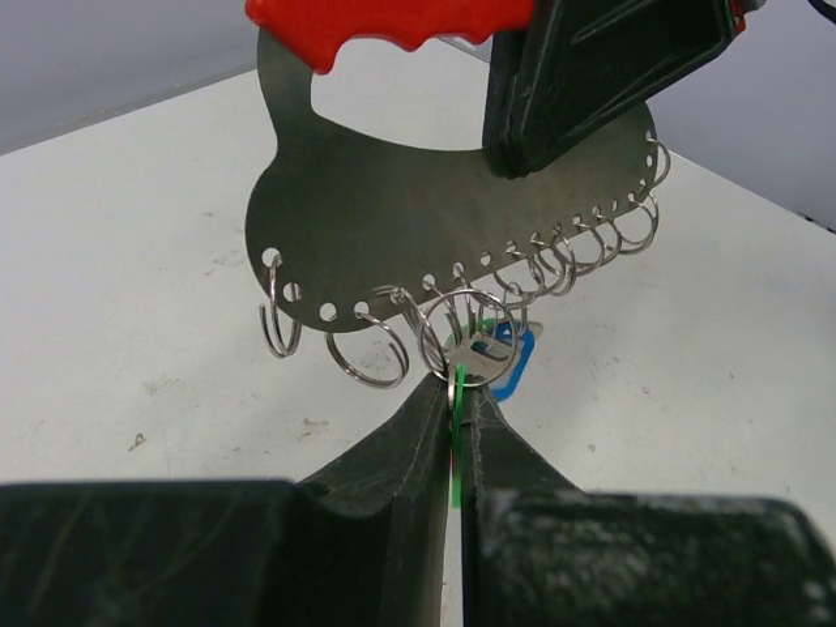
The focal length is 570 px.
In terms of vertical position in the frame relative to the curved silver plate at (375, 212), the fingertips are further down.
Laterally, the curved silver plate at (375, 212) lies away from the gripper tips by 0.8 in to the left.
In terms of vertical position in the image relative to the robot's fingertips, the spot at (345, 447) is further down.
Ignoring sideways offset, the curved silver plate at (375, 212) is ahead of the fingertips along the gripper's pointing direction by 0.9 in.
